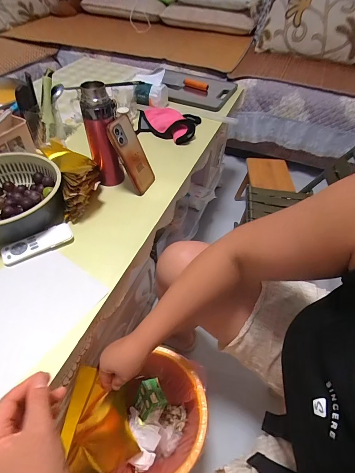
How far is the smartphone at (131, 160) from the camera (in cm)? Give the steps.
Opposite edges: (115, 119), (147, 190)
Physical size parallel to the image plane ≈ 17.5 cm
Apparent size = √((147 − 115)² + (190 − 119)²) = 78 px
Focal length ≈ 270 px
Distance = focal length × physical size / apparent size = 270 × 17.5 / 78 = 60.6 cm
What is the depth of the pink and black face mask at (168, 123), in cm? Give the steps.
Opposite edges: (139, 116), (195, 132)
Physical size parallel to the image plane ≈ 18.0 cm
Apparent size = √((195 − 139)² + (132 − 116)²) = 58 px
Distance = focal length × physical size / apparent size = 270 × 18.0 / 58 = 83.8 cm
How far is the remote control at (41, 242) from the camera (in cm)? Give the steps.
Opposite edges: (1, 258), (72, 230)
Physical size parallel to the image plane ≈ 14.5 cm
Apparent size = √((72 − 1)² + (258 − 230)²) = 76 px
Distance = focal length × physical size / apparent size = 270 × 14.5 / 76 = 51.5 cm
